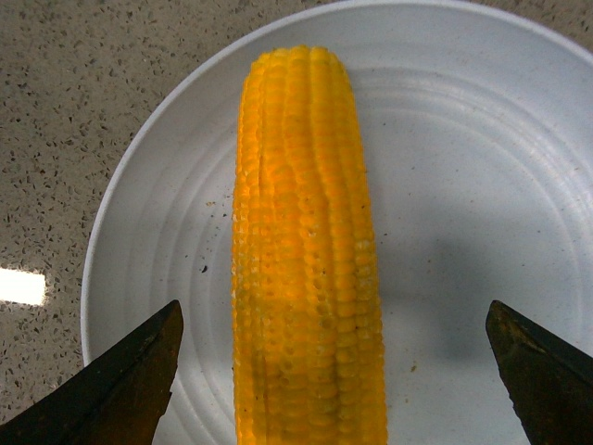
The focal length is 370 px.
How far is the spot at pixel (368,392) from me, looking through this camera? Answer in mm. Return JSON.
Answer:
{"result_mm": 109}
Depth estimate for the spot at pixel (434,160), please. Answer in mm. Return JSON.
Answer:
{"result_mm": 149}
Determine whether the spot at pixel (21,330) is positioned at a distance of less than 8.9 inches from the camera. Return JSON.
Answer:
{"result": true}
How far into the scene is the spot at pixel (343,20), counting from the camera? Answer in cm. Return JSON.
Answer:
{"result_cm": 12.9}
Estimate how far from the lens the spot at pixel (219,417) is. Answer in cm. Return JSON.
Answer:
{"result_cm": 14.9}
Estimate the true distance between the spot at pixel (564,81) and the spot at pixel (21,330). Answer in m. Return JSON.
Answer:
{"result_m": 0.239}
